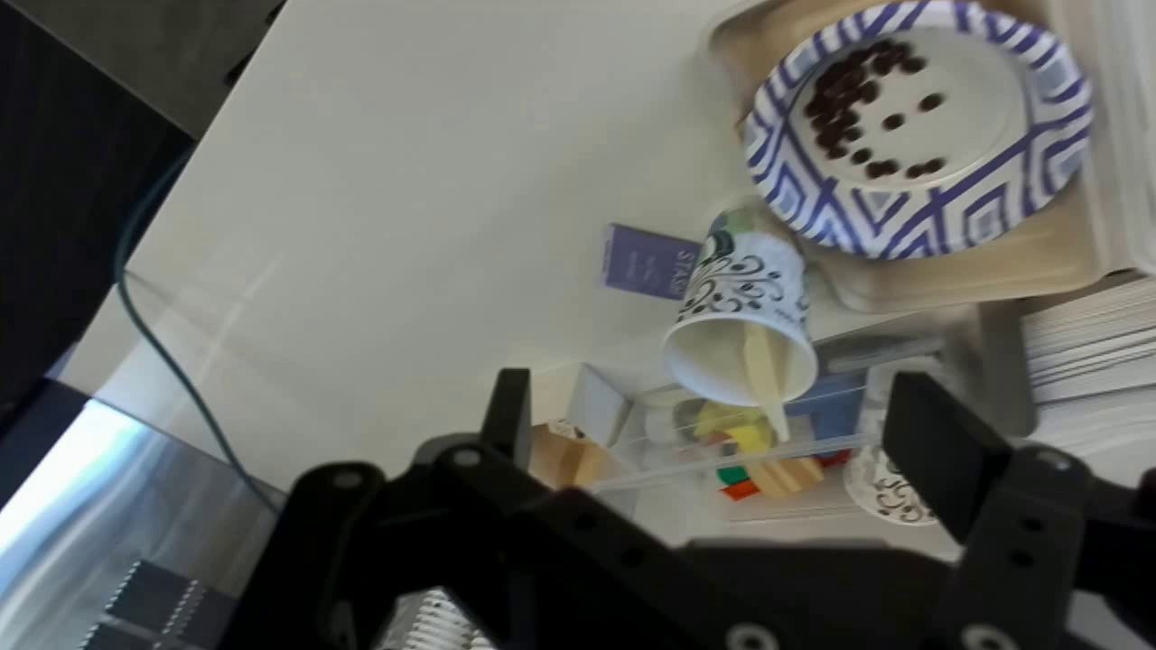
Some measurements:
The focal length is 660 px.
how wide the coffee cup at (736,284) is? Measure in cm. approximately 8 centimetres
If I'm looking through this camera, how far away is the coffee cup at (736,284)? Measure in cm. approximately 37 centimetres
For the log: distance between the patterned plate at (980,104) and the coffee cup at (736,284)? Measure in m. approximately 0.14 metres
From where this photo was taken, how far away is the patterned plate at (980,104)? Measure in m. approximately 0.32 metres
